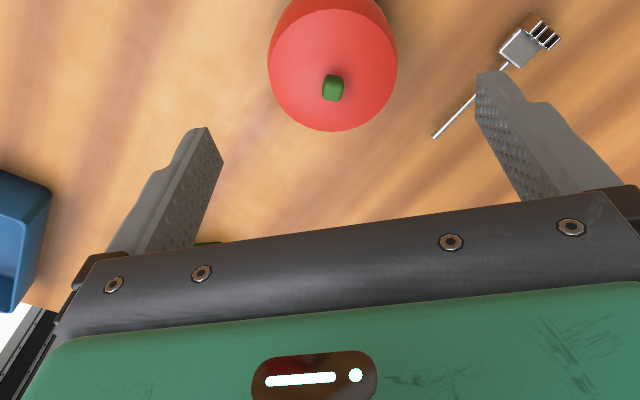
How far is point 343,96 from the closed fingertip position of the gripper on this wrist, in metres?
0.084

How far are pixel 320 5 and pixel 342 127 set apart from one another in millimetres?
77

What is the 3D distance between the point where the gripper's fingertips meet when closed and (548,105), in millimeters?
77

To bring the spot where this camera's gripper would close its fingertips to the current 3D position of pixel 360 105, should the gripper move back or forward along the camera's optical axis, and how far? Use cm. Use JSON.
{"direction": "forward", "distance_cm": 8.2}

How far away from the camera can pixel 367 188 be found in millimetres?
378

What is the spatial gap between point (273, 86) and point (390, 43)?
0.076m

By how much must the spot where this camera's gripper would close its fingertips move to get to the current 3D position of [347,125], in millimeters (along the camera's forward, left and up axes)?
(98, -11, 18)

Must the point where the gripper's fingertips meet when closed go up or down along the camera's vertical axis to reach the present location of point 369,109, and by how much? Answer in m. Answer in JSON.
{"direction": "up", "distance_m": 0.026}

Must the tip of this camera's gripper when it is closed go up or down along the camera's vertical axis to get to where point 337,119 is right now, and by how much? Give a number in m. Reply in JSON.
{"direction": "up", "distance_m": 0.020}

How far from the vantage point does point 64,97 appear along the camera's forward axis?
0.318 m

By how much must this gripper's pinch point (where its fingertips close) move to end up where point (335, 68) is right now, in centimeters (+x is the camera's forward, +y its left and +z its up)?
(6.6, -0.2, 4.5)

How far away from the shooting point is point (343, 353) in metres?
0.058

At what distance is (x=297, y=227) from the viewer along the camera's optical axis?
0.417 meters

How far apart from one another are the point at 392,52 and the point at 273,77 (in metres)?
0.074

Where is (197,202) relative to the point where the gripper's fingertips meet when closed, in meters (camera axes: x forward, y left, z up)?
(-0.016, 0.055, -0.034)

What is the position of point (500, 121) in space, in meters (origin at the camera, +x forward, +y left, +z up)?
(0.125, -0.059, 0.026)

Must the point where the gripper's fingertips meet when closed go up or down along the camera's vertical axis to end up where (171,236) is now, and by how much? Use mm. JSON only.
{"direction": "down", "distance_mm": 45}

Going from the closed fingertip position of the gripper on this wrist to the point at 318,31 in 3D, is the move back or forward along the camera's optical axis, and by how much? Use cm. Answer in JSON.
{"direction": "forward", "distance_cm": 5.5}

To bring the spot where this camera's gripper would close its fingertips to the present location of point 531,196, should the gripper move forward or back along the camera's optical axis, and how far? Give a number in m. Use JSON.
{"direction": "back", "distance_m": 0.054}

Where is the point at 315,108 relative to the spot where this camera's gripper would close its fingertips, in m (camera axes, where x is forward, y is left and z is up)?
(0.084, 0.011, 0.026)
